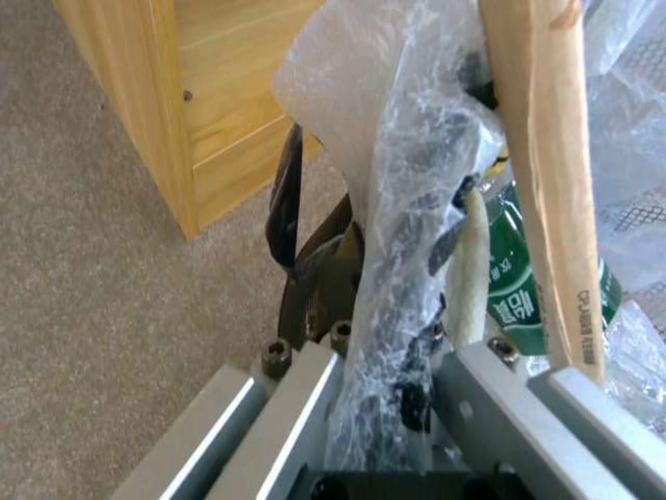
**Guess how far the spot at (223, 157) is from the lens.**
34.5 centimeters

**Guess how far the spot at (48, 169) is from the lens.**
37.7 centimeters

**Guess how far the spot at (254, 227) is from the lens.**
41.5 centimeters

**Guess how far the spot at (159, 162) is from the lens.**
35.4 centimeters

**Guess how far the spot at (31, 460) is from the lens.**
27.5 centimeters

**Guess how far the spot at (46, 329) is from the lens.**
31.5 centimeters

